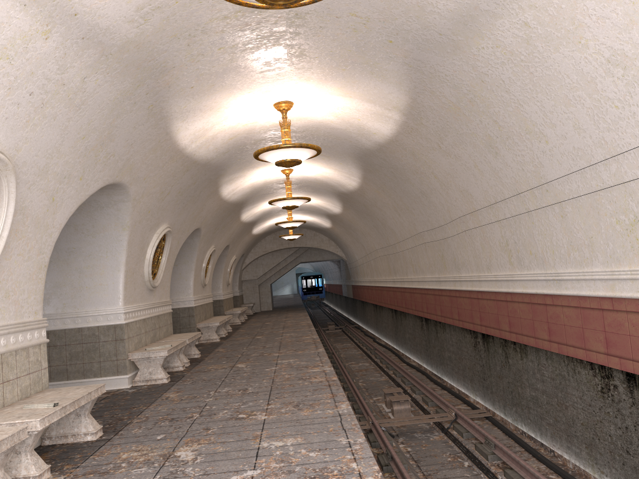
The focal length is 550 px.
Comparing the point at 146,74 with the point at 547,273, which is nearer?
the point at 146,74

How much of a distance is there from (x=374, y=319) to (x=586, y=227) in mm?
16767

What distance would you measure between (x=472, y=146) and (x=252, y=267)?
21.8 metres

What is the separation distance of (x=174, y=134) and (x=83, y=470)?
4.48 m

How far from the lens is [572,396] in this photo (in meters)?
6.30

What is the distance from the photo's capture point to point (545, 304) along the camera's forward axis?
21.5 ft

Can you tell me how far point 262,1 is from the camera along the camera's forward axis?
11.1 feet

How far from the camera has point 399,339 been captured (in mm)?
16822

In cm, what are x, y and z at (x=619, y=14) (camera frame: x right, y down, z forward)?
(201, -151, 371)

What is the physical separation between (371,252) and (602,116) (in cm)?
1464

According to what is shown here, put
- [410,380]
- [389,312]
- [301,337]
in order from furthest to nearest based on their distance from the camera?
1. [389,312]
2. [301,337]
3. [410,380]

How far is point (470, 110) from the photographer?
20.7 ft

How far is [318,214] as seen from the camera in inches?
824

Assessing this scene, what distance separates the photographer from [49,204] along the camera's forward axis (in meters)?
5.59

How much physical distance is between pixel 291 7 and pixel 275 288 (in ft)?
202

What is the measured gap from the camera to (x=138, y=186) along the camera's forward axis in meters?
7.84

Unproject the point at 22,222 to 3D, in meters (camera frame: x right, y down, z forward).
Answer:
(-2.78, -0.15, 5.19)

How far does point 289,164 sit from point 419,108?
2.04 meters

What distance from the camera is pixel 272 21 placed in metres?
5.58

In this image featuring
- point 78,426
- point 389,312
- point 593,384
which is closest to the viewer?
point 78,426

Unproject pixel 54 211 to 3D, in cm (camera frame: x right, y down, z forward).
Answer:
(-275, -29, 574)

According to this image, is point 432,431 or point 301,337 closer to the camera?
point 432,431
